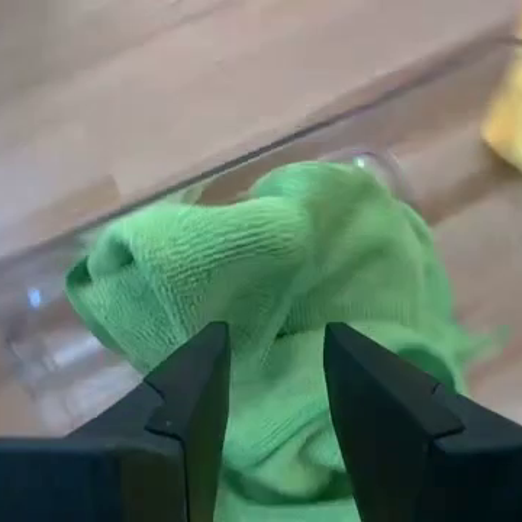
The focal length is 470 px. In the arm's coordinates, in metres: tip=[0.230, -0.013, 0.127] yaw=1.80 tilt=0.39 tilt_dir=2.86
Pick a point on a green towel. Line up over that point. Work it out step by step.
Green towel: pixel (271, 283)
Spot straight below the gripper: (238, 317)
Offset right in the picture ≈ 0.011 m
Offset up in the picture ≈ 0.012 m
Picture right, in the arm's axes = (cos(yaw), sin(yaw)) = (cos(1.80), sin(1.80)) = (-0.227, 0.974)
Picture up, in the arm's axes = (-sin(yaw), cos(yaw)) = (-0.974, -0.227)
Move = offset right × picture right + offset up × picture up = 0.011 × (-0.227, 0.974) + 0.012 × (-0.974, -0.227) = (-0.014, 0.008) m
Target = tip + move = (0.230, -0.013) + (-0.014, 0.008) = (0.216, -0.005) m
Distance to move = √((-0.014)² + 0.008²) = 0.016 m
Lined up already (within 0.02 m)? 0.016 < 0.02, so yes
